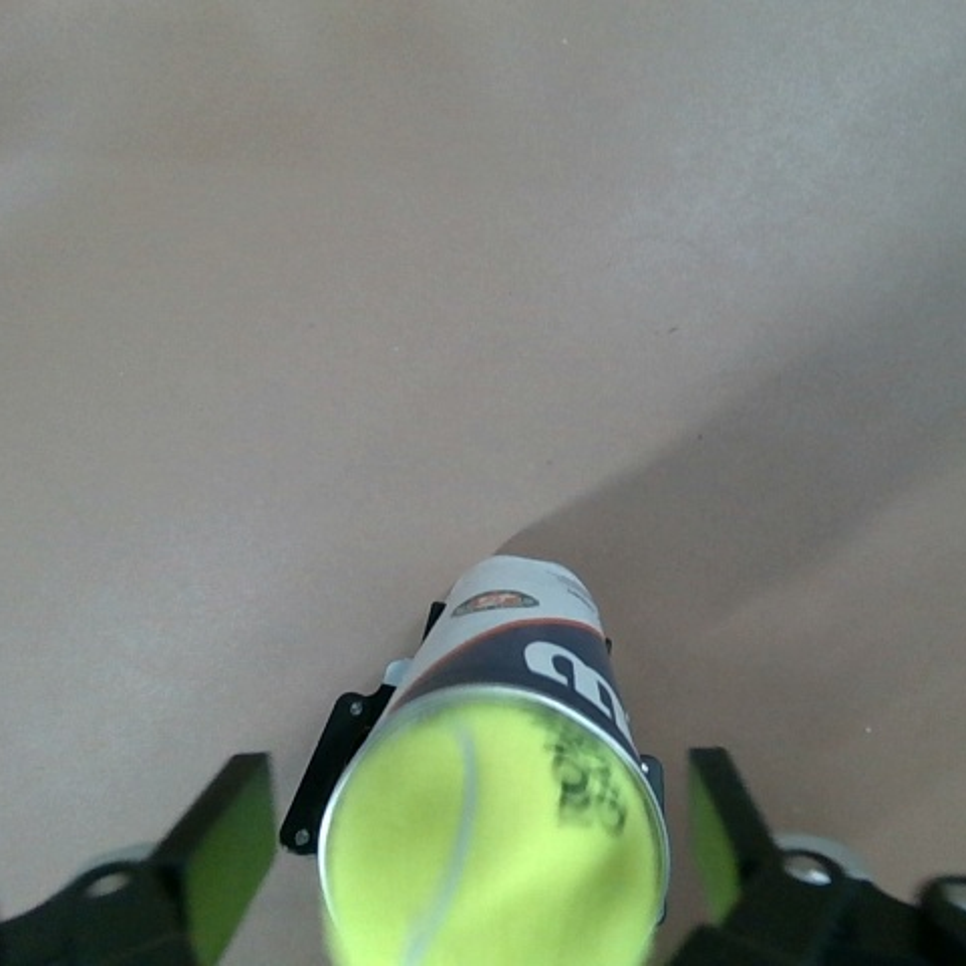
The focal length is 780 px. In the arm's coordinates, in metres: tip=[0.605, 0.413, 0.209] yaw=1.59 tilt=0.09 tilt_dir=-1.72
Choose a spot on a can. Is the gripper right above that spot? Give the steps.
Can: at (532, 675)
Where the gripper would land: (480, 769)
Gap right in the picture ≈ 0.008 m
Gap up in the picture ≈ 0.010 m
Picture right, in the arm's axes = (cos(yaw), sin(yaw)) = (cos(1.59), sin(1.59)) = (-0.019, 1.000)
Picture up, in the arm's axes = (-sin(yaw), cos(yaw)) = (-1.000, -0.019)
Move = gap right · picture right + gap up · picture up = 0.008 · (-0.019, 1.000) + 0.010 · (-1.000, -0.019) = (-0.010, 0.008) m
New position = tip + move = (0.605, 0.413) + (-0.010, 0.008) = (0.595, 0.421) m
Length of the move = √((-0.010)² + 0.008²) = 0.013 m
Lined up (within 0.02 m)? 0.013 < 0.02, so yes
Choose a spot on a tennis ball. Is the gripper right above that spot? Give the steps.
Tennis ball: at (494, 846)
Where the gripper would land: (480, 769)
Gap right in the picture ≈ 0.005 m
Gap up in the picture ≈ -0.008 m
Picture right, in the arm's axes = (cos(yaw), sin(yaw)) = (cos(1.59), sin(1.59)) = (-0.019, 1.000)
Picture up, in the arm's axes = (-sin(yaw), cos(yaw)) = (-1.000, -0.019)
Move = gap right · picture right + gap up · picture up = 0.005 · (-0.019, 1.000) + (-0.008) · (-1.000, -0.019) = (0.008, 0.005) m
New position = tip + move = (0.605, 0.413) + (0.008, 0.005) = (0.613, 0.418) m
Length of the move = √(0.008² + 0.005²) = 0.009 m
Lined up (within 0.02 m)? 0.009 < 0.02, so yes
